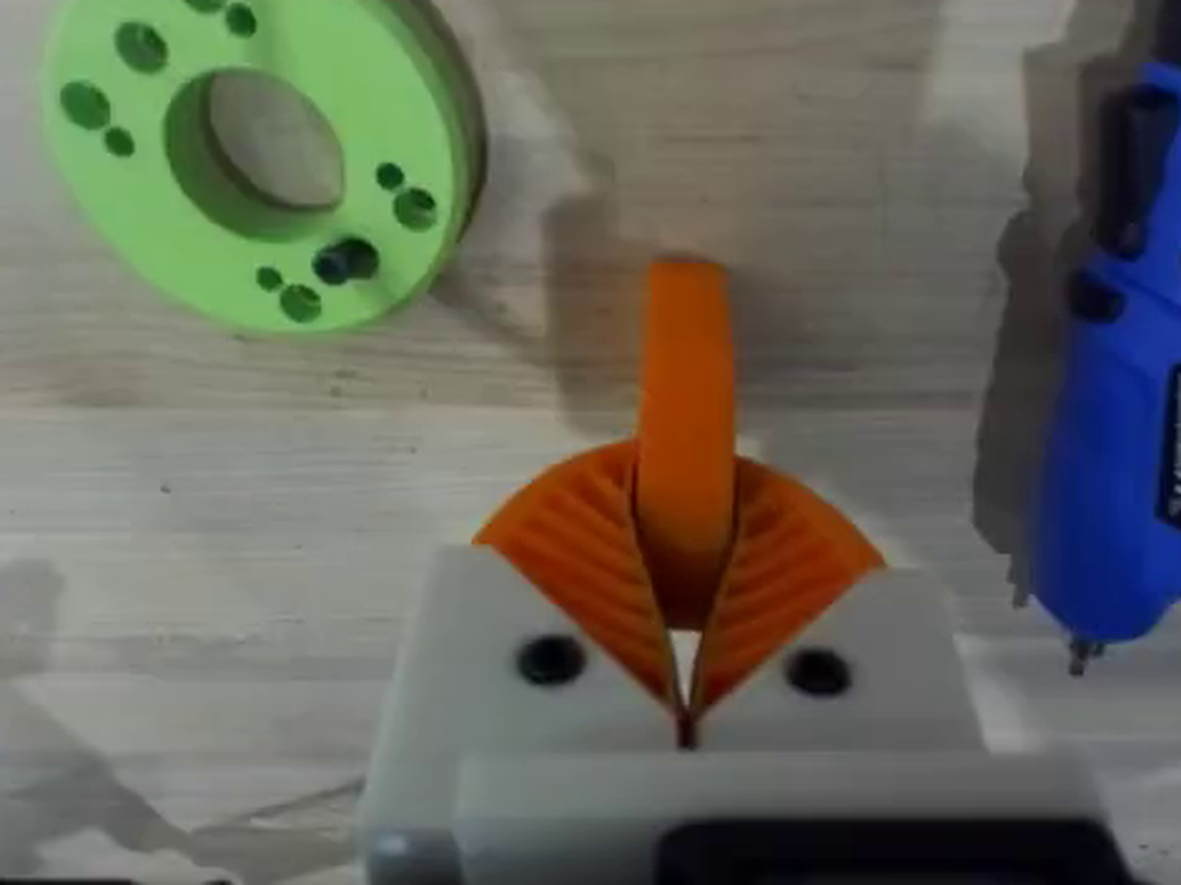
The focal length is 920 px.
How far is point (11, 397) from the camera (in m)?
0.254
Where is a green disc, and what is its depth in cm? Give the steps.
Pixel: (277, 267)
Edge pixels: (56, 156), (480, 156)
Span in the image = 480 - 56 = 424 px
Actual span ≈ 8.9 cm
Distance from the camera = focal length · actual span / span in the image = 920 · 8.9 / 424 = 19.3 cm
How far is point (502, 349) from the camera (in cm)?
24.5
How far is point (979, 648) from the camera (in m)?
0.309
